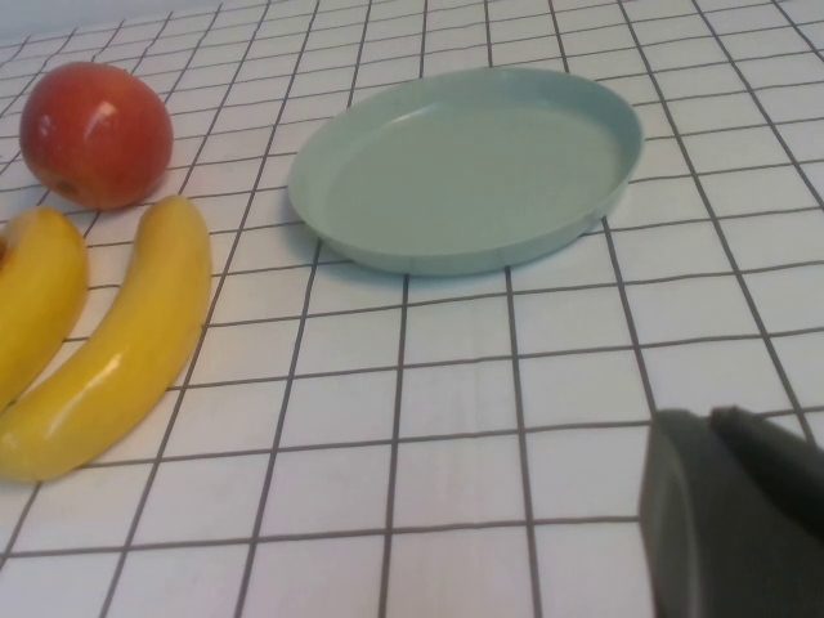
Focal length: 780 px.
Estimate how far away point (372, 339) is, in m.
0.38
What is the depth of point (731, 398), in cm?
31.6
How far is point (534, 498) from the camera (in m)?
0.29
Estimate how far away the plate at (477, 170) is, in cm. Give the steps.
Real span ≈ 20.6 cm
Edges: (294, 205), (643, 138)
Span in pixels = sqrt((643 - 294)^2 + (205 - 138)^2) = 355 px
Distance = focal length * real span / span in pixels = 780 * 20.6 / 355 = 45.3 cm
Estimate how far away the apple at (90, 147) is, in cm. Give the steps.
Real span ≈ 9.1 cm
Edges: (65, 197), (128, 72)
Span in pixels = sqrt((128 - 65)^2 + (197 - 72)^2) = 140 px
Distance = focal length * real span / span in pixels = 780 * 9.1 / 140 = 50.7 cm
